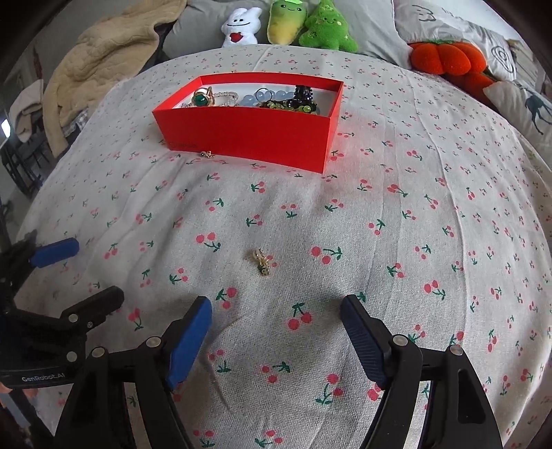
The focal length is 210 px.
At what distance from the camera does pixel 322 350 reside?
9.9cm

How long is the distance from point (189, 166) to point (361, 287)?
176mm

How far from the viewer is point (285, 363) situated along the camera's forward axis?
9.5cm

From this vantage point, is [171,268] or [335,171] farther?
[335,171]

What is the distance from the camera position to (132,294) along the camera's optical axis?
12.0cm

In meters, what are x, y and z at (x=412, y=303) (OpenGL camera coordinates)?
(0.084, -0.037, -0.109)

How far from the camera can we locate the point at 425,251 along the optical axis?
125mm

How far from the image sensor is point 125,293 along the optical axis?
0.395 ft

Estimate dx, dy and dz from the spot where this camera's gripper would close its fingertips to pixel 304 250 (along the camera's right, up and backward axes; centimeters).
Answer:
(1.6, 3.2, -0.1)

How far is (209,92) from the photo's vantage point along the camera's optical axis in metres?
0.17

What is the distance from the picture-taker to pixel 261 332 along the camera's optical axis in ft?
0.35

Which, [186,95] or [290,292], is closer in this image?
[290,292]

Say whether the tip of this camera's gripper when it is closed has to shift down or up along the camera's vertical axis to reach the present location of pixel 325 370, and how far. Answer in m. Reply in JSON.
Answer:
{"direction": "down", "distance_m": 0.027}

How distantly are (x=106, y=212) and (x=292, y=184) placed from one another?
0.598 ft

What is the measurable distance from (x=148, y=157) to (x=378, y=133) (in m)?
0.26

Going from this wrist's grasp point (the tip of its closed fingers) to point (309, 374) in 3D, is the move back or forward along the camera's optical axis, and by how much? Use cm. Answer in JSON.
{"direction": "back", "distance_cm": 3.9}

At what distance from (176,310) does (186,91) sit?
0.24 meters

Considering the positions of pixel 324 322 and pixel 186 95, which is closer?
pixel 324 322

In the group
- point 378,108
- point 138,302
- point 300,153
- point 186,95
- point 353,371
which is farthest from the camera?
point 378,108

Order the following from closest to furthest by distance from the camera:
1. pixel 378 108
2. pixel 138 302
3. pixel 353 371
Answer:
pixel 353 371
pixel 138 302
pixel 378 108

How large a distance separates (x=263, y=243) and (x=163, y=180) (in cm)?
12.1

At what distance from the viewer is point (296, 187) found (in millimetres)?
158

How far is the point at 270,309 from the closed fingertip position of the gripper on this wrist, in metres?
0.02

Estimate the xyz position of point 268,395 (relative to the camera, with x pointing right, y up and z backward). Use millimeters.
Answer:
(-4, -73, -83)

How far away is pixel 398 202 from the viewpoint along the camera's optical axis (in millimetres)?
146

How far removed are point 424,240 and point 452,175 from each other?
0.374 feet

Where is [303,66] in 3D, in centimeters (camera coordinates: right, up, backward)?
(4.7, 31.4, -28.0)
